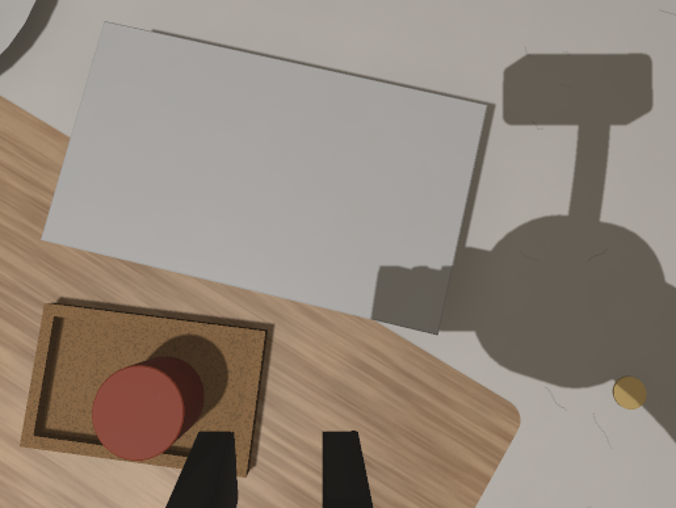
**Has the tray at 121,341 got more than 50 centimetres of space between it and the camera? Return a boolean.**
false

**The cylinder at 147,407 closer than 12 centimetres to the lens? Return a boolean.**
false

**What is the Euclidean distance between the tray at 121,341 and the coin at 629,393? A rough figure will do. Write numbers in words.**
twenty-nine centimetres

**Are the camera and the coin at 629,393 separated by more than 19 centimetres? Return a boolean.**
true

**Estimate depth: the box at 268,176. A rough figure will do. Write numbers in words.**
twenty-seven centimetres

